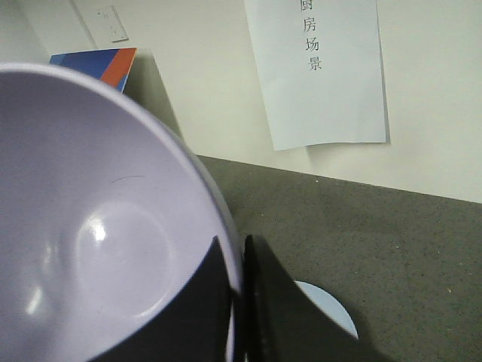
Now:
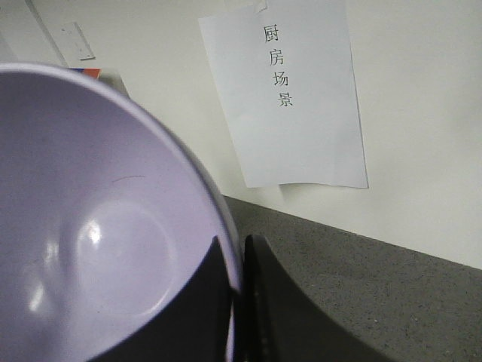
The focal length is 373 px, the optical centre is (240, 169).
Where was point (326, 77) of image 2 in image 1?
[354, 40]
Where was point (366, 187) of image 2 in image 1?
[386, 141]
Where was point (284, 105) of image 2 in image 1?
[313, 69]
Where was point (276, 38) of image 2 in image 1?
[310, 7]
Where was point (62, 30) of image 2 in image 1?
[97, 14]
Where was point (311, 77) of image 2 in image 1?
[340, 41]
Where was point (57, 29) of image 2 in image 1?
[92, 14]
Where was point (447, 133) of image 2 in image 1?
[459, 83]
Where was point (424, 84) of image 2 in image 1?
[440, 42]
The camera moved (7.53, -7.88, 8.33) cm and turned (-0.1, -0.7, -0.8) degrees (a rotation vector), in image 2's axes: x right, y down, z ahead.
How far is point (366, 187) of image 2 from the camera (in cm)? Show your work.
Same point in image 1: (386, 141)
Lens distortion: small
With the camera's turn undone = (386, 141) rotated by (0.1, 0.7, 0.8) degrees = (392, 142)
Parallax in y = 142 − 187 = -45 px
Pixels from centre = 142 − 169 = -27 px
Depth = (focal length × move down − pixels from centre × move ahead) / parallax = (373 × (-7.88) − (-27) × 8.33) / (-45) = (-2939.24 − (-224.91)) / (-45) = -2714.33 / (-45) = 60.3 cm
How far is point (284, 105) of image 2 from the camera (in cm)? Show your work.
Same point in image 1: (313, 69)
Lens distortion: small
With the camera's turn undone = (313, 69) rotated by (0.1, 0.7, 0.8) degrees = (319, 69)
Parallax in y = 69 − 105 = -36 px
Pixels from centre = 69 − 169 = -100 px
Depth = (focal length × move down − pixels from centre × move ahead) / parallax = (373 × (-7.88) − (-100) × 8.33) / (-36) = (-2939.24 − (-833)) / (-36) = -2106.24 / (-36) = 58.5 cm
